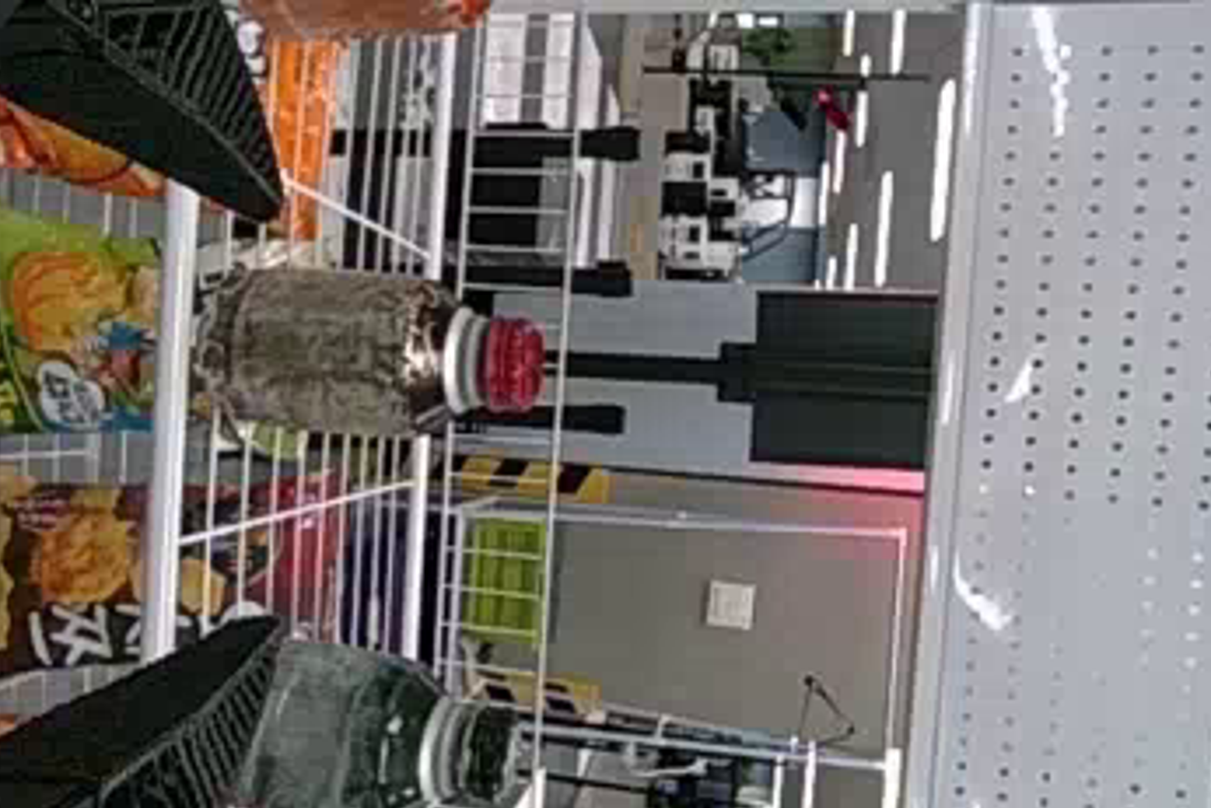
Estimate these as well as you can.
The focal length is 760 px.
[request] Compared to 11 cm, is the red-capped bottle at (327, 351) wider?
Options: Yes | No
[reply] No
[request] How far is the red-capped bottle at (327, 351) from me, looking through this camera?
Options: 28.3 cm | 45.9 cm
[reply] 28.3 cm
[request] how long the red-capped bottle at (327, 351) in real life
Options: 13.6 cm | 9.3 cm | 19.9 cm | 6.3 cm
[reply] 13.6 cm
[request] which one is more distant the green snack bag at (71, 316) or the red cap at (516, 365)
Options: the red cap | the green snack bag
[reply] the green snack bag
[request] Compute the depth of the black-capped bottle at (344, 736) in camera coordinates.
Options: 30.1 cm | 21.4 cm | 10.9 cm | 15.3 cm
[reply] 30.1 cm
